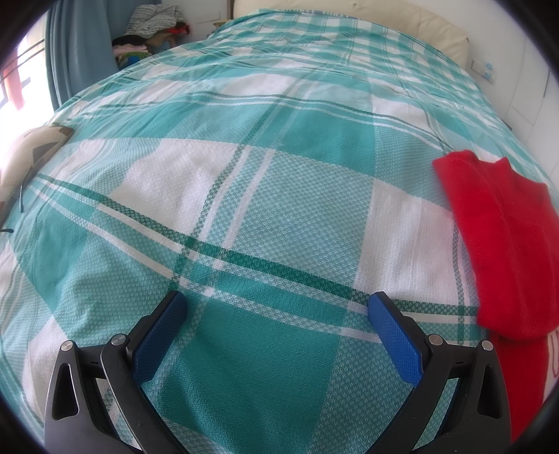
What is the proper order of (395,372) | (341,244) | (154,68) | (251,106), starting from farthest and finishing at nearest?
(154,68)
(251,106)
(341,244)
(395,372)

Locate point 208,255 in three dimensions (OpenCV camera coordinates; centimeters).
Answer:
(-3.5, 1.2, 10.4)

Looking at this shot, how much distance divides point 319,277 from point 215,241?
0.181 feet

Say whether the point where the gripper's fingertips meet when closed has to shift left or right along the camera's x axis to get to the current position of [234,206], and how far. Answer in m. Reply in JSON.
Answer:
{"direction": "left", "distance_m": 0.023}

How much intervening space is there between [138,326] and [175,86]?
337 millimetres

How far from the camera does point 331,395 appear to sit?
0.068 meters

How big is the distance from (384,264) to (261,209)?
0.073 m

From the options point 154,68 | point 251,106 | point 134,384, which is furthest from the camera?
point 154,68

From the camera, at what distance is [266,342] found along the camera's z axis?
0.274 feet

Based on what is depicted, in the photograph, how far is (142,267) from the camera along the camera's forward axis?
0.095 metres

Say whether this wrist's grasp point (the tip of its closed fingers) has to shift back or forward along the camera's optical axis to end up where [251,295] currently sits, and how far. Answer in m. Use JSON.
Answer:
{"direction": "back", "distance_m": 0.035}

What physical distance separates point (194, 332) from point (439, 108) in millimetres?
435

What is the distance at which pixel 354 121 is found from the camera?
16.6cm

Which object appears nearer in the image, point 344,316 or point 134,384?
point 134,384

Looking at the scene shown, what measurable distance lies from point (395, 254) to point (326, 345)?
0.062 meters

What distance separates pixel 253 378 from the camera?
0.244 ft

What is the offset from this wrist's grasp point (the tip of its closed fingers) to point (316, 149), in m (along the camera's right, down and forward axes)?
(0.028, -0.093, 0.012)

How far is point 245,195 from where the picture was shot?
0.400 feet

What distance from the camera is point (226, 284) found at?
3.84 inches

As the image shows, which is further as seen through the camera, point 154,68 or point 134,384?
point 154,68

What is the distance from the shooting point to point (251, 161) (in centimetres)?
13.6

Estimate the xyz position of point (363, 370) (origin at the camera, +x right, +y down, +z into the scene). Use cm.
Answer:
(3.7, 6.0, 7.3)

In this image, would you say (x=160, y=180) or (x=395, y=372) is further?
(x=160, y=180)

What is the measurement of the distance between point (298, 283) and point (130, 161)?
16.0 cm

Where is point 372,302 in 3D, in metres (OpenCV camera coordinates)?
(0.044, 0.033, 0.089)

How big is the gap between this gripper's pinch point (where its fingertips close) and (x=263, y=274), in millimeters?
35

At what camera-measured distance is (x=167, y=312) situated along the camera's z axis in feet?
0.254
